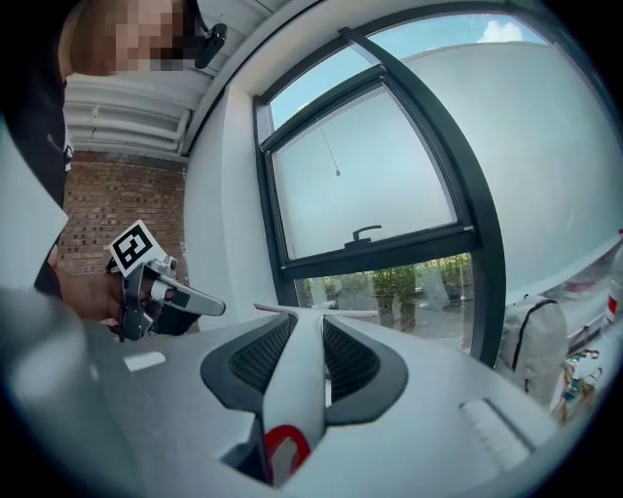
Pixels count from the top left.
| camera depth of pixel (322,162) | 73 centimetres |
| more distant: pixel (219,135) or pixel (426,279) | pixel (219,135) |
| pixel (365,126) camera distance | 58 centimetres |
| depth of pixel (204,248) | 81 centimetres |
